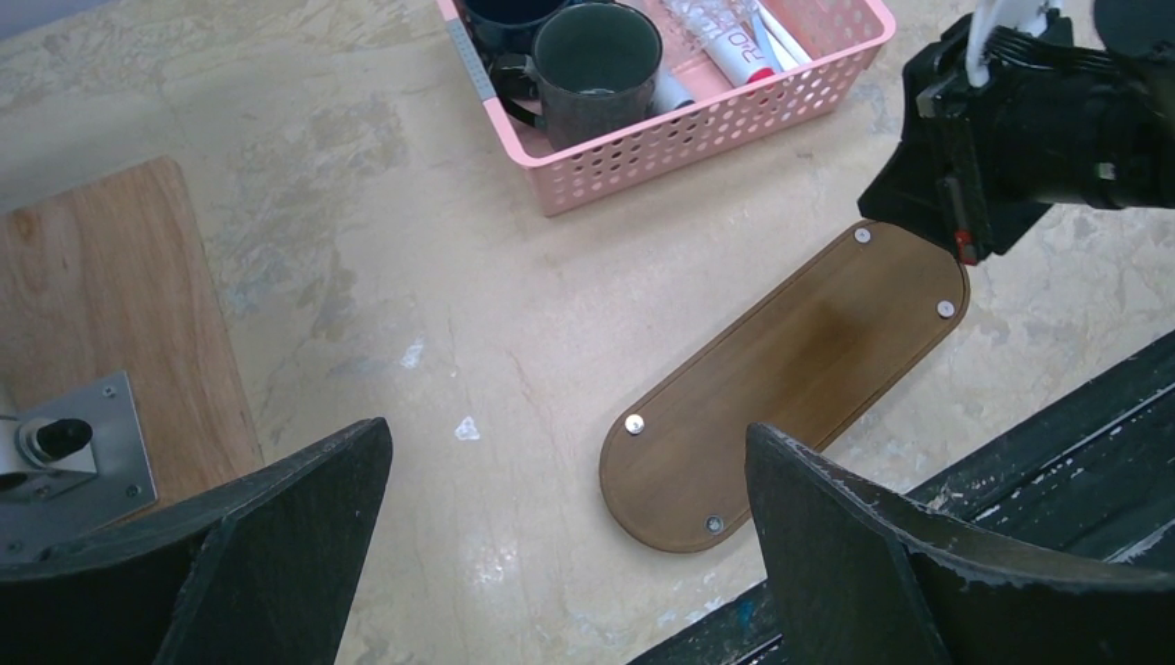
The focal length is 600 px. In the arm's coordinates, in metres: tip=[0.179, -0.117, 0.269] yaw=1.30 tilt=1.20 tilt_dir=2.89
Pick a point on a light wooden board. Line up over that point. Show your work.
Light wooden board: at (814, 353)
Going straight down, the gripper lands at: (594, 512)
Offset right in the image ≈ 0.149 m
Offset up in the image ≈ 0.103 m
Image right, in the arm's axes = (cos(yaw), sin(yaw)) = (cos(1.30), sin(1.30)) = (0.267, 0.964)
Image up, in the arm's axes = (-sin(yaw), cos(yaw)) = (-0.964, 0.267)
Move = offset right · image right + offset up · image up = 0.149 · (0.267, 0.964) + 0.103 · (-0.964, 0.267) = (-0.060, 0.171) m
New position = tip + move = (0.179, -0.117) + (-0.060, 0.171) = (0.119, 0.054) m
Distance to move = √((-0.060)² + 0.171²) = 0.181 m
Lined up before moving (within 0.02 m)? 0.181 ≥ 0.02, so no
